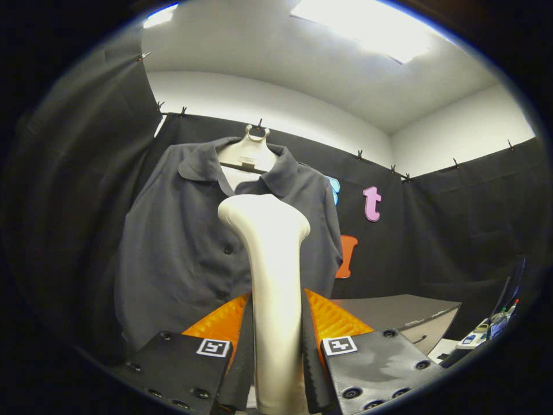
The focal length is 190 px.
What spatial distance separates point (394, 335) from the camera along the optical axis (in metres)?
0.054

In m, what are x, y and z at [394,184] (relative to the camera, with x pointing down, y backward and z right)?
(-0.258, -1.487, 1.081)

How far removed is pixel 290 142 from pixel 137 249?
4.137 feet

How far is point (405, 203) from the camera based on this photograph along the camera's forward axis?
1.478m

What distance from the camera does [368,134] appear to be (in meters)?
2.419

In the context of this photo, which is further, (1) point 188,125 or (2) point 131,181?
(1) point 188,125

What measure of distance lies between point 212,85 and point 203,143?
233.9 centimetres

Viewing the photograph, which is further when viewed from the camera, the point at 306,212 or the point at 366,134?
the point at 366,134

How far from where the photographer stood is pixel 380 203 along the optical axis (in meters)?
1.366

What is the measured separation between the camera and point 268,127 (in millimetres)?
1340

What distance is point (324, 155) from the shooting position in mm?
1341

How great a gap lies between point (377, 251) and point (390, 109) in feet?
7.907

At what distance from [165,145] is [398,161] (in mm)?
2873

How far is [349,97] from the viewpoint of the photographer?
7.025 ft

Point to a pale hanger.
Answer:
[250, 151]

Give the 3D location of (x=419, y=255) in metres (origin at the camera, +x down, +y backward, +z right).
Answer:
(0.435, -1.168, 1.163)

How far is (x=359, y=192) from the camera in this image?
132.7 cm
